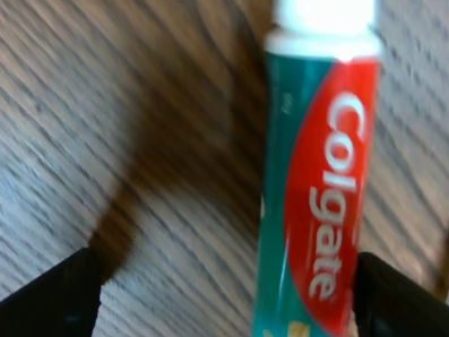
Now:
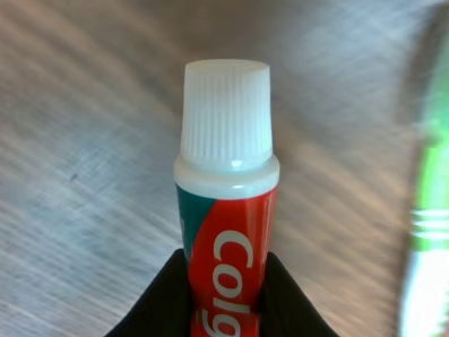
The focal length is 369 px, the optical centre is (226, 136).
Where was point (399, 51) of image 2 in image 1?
out of view
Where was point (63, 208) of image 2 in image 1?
[12, 151]
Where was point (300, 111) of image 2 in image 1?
hidden
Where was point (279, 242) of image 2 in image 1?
hidden
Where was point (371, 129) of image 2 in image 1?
[433, 123]
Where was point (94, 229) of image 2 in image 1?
[48, 189]
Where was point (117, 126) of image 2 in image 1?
[119, 48]
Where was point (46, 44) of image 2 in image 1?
out of view
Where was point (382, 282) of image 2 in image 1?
hidden
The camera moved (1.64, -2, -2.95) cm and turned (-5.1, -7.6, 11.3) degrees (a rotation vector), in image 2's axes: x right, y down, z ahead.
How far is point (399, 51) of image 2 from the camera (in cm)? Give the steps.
Match in image 1: out of view, so can't triangulate
Depth ≈ 10.3 cm
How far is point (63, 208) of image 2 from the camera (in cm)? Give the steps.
Match in image 1: (12, 151)
Lens distortion: small
Corrected for the turn = (12, 151) rotated by (5.1, 7.6, -11.3) degrees = (77, 153)
Disparity in y = 153 − 208 = -55 px
Pixels from centre = 153 − 136 = 17 px
Depth = (focal length × move down − pixels from centre × move ahead) ÷ disparity = (369 × (-2) − 17 × (-2.95)) ÷ (-55) = (-738 − (-50.15)) ÷ (-55) = -687.85 ÷ (-55) = 12.5 cm
